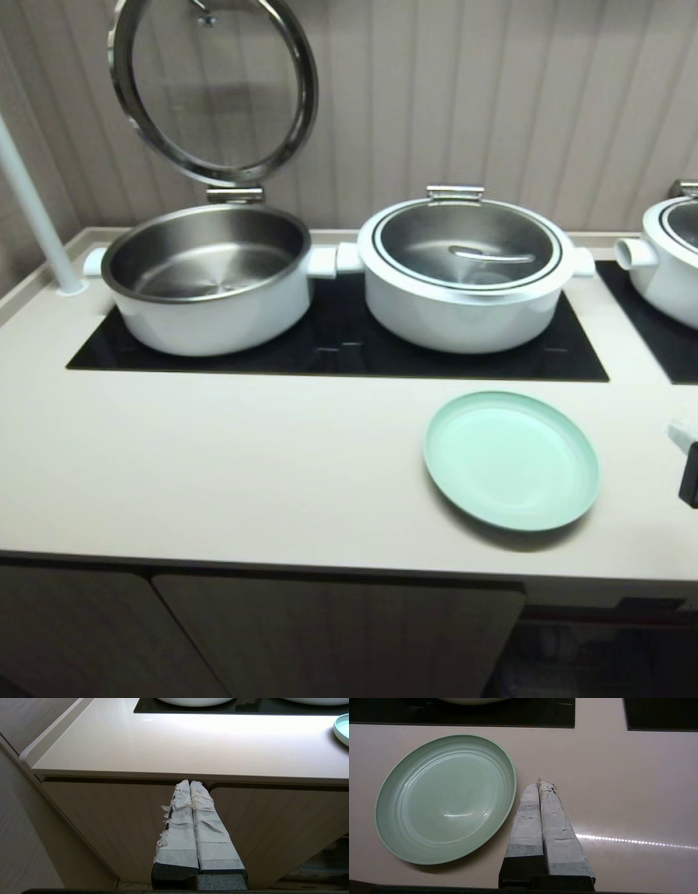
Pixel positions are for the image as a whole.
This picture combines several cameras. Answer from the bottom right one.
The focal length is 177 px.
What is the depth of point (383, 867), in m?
0.226
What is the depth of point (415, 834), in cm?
23.9
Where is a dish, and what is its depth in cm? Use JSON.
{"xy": [444, 799], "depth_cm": 25.9}
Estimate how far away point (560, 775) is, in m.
0.258
